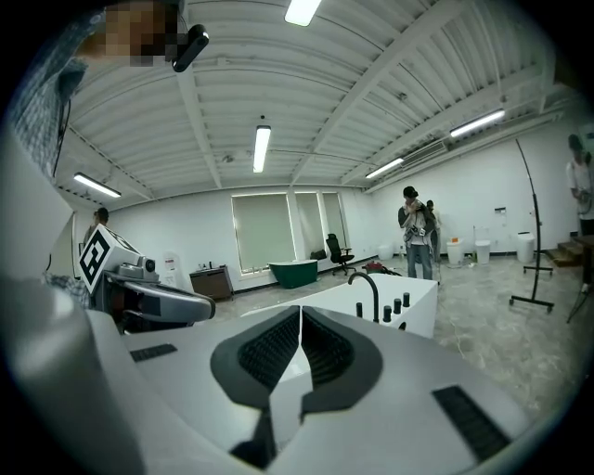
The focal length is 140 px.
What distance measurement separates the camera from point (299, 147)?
8.353 ft

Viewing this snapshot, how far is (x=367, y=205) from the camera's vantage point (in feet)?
16.457

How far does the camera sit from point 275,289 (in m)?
3.336

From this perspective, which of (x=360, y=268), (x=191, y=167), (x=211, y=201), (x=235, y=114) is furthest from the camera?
(x=360, y=268)

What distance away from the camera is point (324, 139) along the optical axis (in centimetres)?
211.1

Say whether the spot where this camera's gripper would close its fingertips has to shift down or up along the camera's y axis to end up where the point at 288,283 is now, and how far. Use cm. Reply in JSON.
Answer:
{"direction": "down", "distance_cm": 104.8}

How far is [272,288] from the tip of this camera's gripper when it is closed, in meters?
3.607

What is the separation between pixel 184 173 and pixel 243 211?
174.3 cm

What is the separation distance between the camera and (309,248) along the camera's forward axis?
4218 millimetres

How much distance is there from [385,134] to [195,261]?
17.072 feet

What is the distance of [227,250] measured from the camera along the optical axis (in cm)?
336.9

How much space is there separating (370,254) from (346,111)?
457.9cm

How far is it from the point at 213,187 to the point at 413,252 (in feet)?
14.403

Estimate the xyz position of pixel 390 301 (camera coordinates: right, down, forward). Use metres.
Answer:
(0.858, 0.620, 1.121)

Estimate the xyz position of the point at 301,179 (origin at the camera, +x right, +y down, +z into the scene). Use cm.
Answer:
(4.6, -169.0, 396.0)

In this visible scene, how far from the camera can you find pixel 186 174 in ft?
8.148

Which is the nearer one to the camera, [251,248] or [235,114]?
[235,114]

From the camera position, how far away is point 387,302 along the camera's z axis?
112.6 centimetres

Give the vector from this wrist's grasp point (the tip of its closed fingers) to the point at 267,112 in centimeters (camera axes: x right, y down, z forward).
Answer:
(-44.2, -180.3, 146.0)

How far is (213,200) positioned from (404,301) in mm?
4177

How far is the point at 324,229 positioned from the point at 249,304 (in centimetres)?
304.3

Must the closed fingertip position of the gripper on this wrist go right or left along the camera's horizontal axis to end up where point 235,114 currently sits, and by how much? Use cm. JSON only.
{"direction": "left", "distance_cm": 87.4}

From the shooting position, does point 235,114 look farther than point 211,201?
No

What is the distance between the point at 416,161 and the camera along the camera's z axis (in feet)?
9.024

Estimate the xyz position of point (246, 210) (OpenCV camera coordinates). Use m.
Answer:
(-1.461, -0.730, 3.672)

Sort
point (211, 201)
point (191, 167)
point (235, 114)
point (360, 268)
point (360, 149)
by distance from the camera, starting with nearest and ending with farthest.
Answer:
1. point (235, 114)
2. point (191, 167)
3. point (360, 149)
4. point (211, 201)
5. point (360, 268)

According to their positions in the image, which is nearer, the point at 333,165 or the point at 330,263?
the point at 333,165
